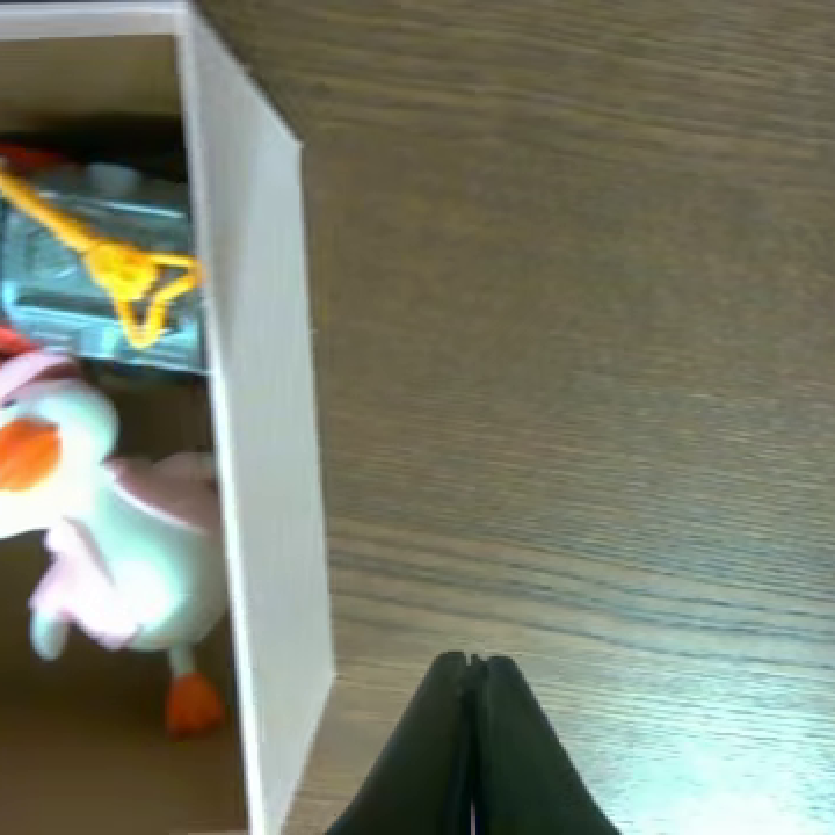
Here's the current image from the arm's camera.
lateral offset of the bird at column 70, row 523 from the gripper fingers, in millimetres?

Left 116 millimetres

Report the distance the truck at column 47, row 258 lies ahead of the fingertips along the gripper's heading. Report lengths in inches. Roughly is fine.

About 4 inches

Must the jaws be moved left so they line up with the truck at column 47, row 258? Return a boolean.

True

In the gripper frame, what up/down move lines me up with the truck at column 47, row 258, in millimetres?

Up 30 millimetres

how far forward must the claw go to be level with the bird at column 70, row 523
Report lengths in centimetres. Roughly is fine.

About 11 centimetres

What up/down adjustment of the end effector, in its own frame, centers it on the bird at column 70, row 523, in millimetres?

Down 44 millimetres

